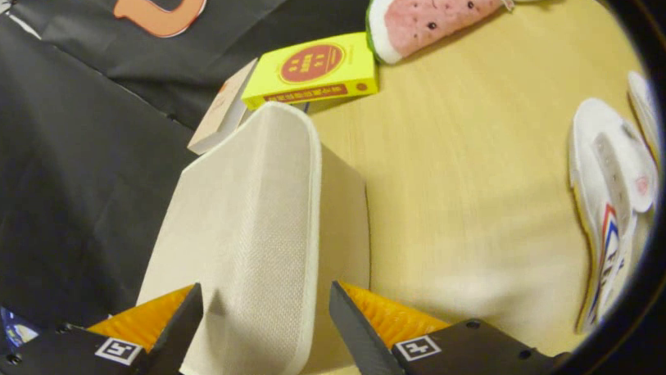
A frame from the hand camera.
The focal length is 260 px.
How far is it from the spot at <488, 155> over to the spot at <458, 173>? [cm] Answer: About 4.4 cm.
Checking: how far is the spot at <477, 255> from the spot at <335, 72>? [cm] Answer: About 37.7 cm.
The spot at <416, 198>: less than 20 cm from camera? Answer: No.
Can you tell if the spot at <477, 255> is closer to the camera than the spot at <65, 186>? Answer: Yes.
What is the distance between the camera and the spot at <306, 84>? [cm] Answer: About 41.6 cm.
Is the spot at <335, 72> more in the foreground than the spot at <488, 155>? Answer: No.
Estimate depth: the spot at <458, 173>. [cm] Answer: About 27.5 cm.
